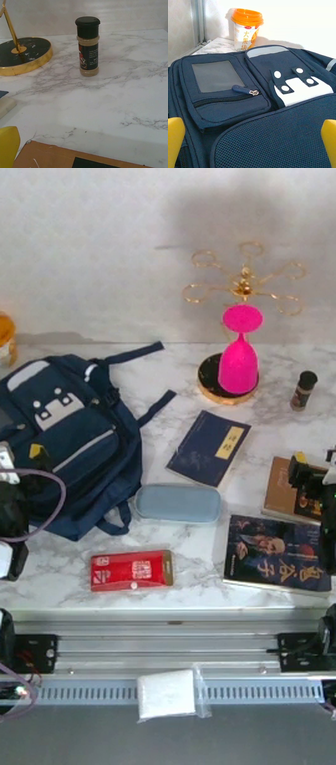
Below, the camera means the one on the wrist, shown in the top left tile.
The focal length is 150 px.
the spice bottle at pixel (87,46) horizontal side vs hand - Left
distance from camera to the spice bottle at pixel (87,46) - 26.1 centimetres
